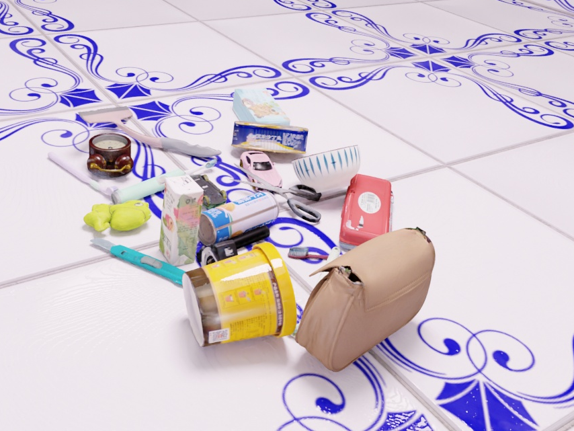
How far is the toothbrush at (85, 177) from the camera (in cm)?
107.6
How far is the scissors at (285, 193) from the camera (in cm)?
104.7
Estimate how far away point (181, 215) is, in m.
0.864
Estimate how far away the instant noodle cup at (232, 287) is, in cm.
76.3
